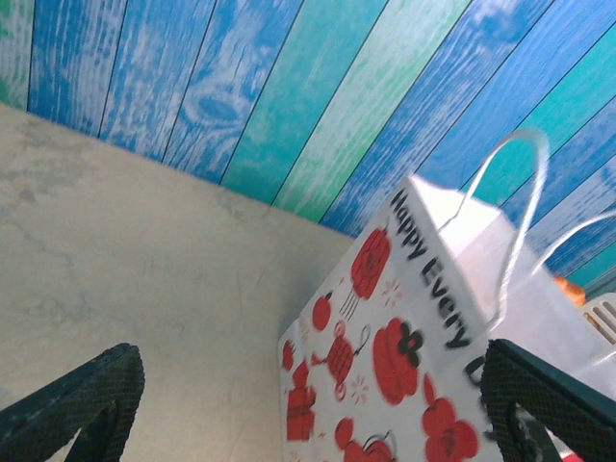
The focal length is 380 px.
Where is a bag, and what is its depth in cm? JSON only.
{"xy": [381, 353], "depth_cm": 26.1}
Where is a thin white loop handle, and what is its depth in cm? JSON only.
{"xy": [535, 137], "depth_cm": 60.2}
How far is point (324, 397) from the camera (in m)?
0.311
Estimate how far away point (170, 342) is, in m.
0.386
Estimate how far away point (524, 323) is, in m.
0.287
